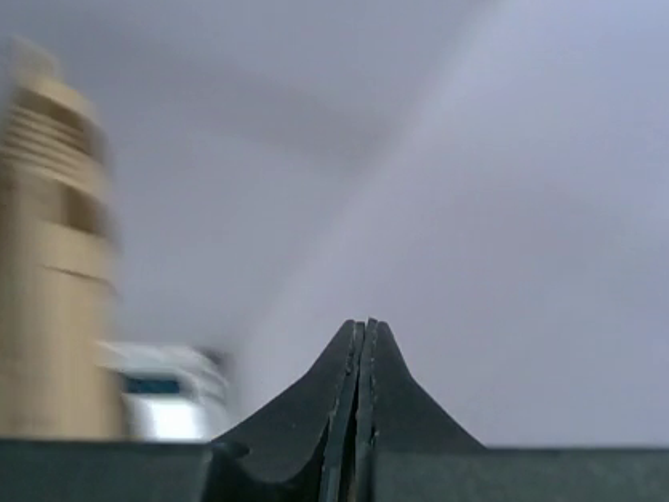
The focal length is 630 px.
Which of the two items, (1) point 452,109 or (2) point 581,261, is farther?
(1) point 452,109

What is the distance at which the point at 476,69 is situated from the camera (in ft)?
1.783

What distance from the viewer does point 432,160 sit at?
57.4cm

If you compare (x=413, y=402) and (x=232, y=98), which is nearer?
(x=413, y=402)

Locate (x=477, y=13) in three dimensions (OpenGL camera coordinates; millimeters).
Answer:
(124, 205, -534)

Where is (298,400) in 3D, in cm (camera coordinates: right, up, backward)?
(-0.5, -2.2, -9.5)

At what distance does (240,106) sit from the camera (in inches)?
21.63

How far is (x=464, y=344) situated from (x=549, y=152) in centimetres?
16.7

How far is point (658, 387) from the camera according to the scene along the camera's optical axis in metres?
0.368

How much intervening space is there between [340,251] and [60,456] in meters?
0.637

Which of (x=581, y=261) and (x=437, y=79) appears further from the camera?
(x=437, y=79)

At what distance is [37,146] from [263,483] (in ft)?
0.896

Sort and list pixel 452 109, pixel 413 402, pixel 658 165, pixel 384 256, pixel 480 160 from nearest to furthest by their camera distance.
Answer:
pixel 413 402 < pixel 658 165 < pixel 480 160 < pixel 452 109 < pixel 384 256

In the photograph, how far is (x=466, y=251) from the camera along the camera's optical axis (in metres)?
0.521

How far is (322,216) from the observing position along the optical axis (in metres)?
0.683

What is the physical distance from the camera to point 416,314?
0.558 meters

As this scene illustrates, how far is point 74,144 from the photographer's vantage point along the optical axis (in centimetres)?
28.8

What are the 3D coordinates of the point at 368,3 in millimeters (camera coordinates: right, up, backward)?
(29, 199, -507)

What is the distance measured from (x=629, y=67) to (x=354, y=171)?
0.294 m

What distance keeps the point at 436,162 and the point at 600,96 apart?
169 millimetres

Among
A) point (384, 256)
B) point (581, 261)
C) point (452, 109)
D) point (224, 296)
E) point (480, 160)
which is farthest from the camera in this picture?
point (224, 296)

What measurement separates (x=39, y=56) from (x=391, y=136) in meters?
0.307

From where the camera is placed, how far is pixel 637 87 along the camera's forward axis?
411mm
